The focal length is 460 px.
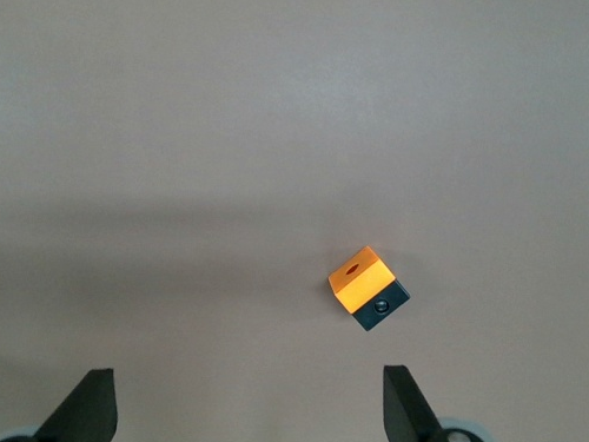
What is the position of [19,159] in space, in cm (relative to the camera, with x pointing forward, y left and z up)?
(59.1, 36.8, 8.2)

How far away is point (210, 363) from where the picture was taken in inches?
25.90

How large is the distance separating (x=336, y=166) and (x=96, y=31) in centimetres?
35.7

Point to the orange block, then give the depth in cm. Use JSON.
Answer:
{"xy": [368, 287], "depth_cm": 56.7}

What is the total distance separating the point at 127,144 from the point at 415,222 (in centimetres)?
40.2

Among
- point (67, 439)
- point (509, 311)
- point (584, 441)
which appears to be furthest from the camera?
point (584, 441)

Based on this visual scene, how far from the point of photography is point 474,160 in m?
0.62

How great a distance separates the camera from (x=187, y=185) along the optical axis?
609 millimetres

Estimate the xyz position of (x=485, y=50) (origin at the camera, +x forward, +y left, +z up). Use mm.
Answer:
(593, -250, 223)

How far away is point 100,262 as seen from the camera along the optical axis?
0.62m

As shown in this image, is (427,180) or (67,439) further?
(427,180)

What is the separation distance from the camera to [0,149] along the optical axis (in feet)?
1.93

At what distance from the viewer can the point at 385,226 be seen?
2.072 feet

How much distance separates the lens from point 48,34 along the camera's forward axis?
22.20 inches

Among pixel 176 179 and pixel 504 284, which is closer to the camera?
pixel 176 179

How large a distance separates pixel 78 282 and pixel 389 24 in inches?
21.42

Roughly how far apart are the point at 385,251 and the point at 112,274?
1.248ft

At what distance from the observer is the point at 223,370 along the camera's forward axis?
66.1 cm
